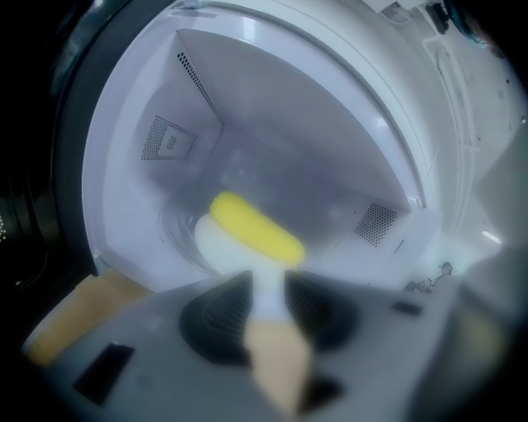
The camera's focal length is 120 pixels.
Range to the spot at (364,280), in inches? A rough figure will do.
~5 inches.
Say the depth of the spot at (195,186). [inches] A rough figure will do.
~10 inches.
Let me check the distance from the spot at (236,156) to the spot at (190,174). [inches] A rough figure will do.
~4 inches.
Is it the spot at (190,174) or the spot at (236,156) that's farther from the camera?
The spot at (236,156).
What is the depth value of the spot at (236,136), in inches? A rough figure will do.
~10 inches.
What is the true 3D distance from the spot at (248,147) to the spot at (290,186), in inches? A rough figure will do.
~5 inches.
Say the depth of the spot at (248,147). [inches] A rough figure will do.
~11 inches.
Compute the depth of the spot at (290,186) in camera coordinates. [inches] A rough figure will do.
~12 inches.
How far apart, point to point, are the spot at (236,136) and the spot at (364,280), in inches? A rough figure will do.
~14 inches.
